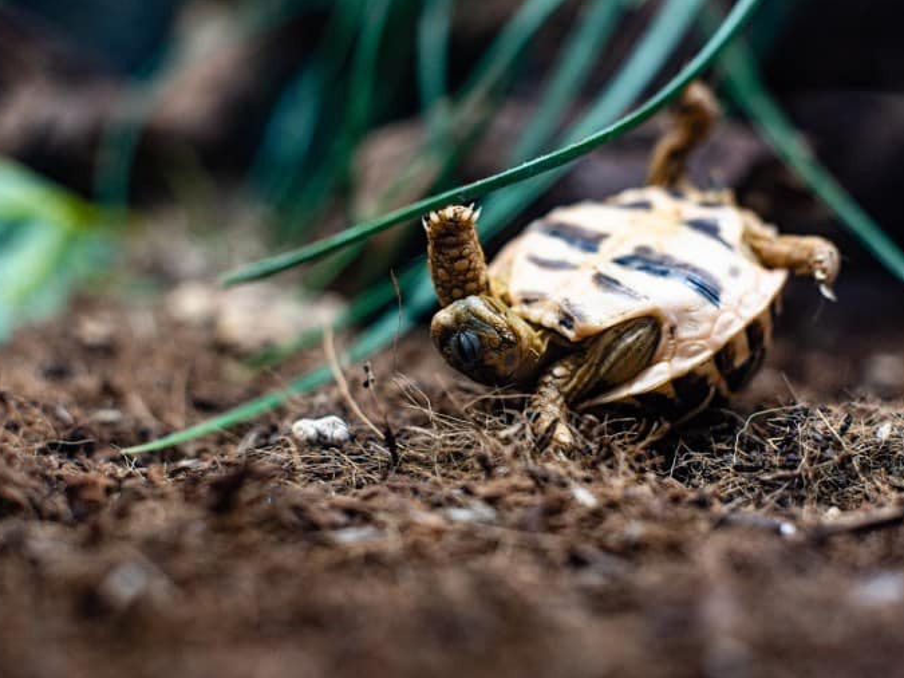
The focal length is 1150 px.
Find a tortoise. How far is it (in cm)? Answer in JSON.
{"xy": [619, 292], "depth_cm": 15.3}
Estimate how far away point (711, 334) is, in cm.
15.3
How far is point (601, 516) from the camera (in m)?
0.13
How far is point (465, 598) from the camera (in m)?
0.11
